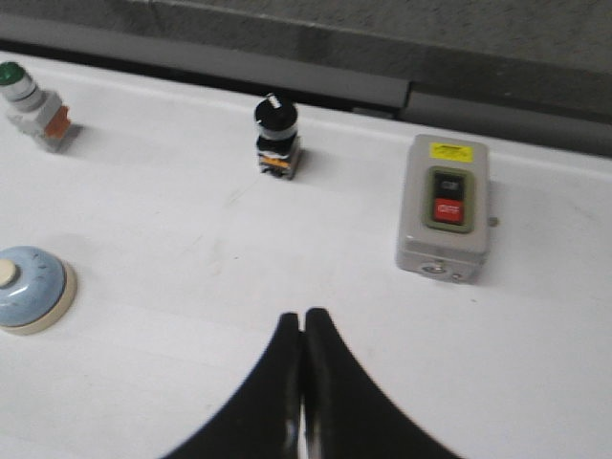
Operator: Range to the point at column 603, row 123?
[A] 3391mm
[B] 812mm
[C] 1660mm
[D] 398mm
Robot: [D]
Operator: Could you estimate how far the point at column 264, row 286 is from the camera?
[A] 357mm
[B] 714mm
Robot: [A]
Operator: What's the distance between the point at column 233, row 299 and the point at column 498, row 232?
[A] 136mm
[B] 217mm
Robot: [B]
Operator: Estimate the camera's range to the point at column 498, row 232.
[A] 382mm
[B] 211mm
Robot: [A]
